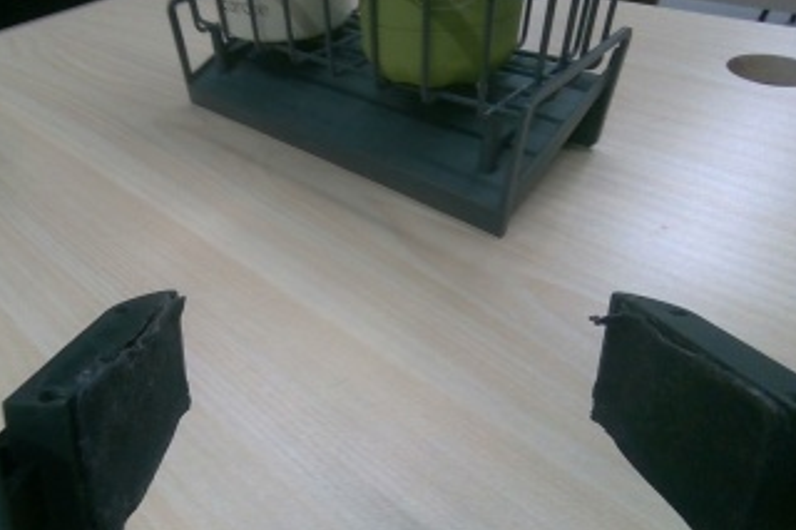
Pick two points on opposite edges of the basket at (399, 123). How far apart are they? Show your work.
True size ≈ 23.1 cm
Edge pixels: (202, 109), (608, 109)
Size in the image = 608 - 202 = 406 px
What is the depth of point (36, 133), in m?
0.335
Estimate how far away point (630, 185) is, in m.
0.253
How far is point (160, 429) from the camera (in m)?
0.086
